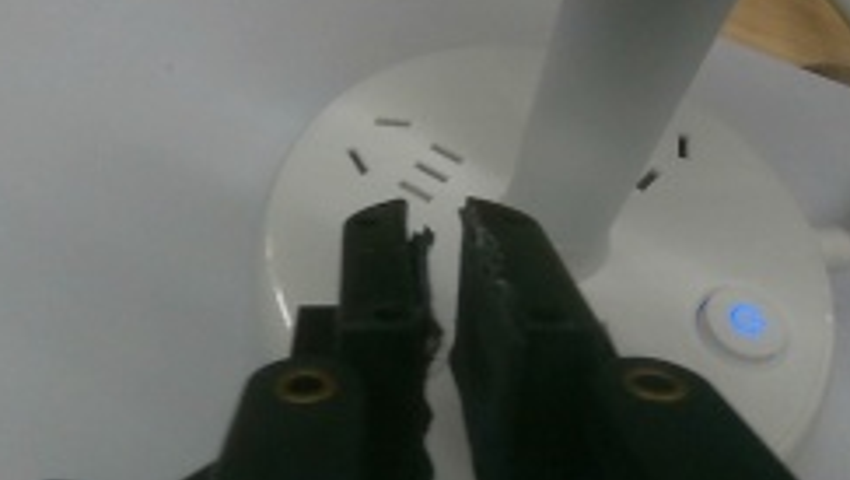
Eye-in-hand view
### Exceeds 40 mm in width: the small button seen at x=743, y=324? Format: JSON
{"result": false}

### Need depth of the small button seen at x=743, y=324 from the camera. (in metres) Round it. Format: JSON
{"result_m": 0.14}

